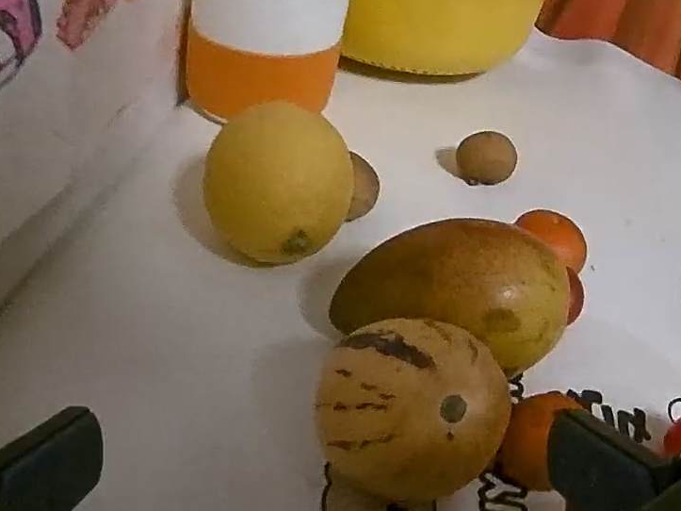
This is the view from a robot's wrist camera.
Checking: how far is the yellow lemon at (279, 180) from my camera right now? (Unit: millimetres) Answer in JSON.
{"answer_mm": 236}
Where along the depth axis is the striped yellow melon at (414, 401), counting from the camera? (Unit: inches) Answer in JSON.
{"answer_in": 6.5}
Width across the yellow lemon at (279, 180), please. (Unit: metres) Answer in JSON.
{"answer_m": 0.056}
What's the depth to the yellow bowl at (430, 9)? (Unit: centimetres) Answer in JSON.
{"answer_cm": 37.4}
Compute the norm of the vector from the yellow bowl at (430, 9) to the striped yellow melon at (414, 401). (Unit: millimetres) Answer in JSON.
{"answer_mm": 272}
